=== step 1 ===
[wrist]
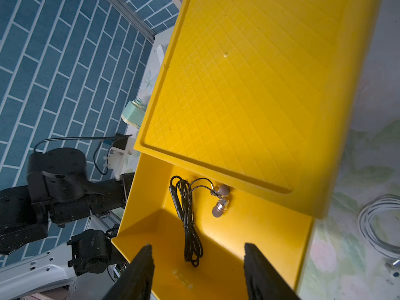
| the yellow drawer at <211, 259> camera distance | 18.0 centimetres |
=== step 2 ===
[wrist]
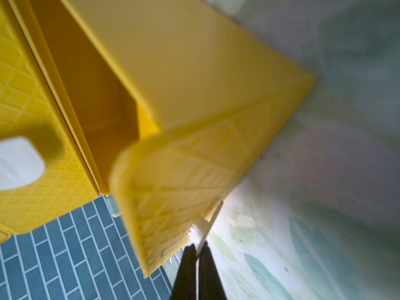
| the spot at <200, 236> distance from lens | 8.8 centimetres |
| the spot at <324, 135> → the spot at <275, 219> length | 5.4 centimetres |
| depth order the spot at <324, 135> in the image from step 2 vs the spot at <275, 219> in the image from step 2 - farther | The spot at <275, 219> in the image from step 2 |
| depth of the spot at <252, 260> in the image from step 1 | 8.0 centimetres |
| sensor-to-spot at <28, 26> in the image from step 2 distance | 7.6 centimetres |
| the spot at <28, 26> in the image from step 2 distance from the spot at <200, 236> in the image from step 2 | 12.5 centimetres |
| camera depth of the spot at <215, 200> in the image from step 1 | 19.2 centimetres |
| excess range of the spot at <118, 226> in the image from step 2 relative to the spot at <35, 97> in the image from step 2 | 56.8 centimetres |
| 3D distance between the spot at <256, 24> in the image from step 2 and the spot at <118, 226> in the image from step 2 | 76.6 centimetres |
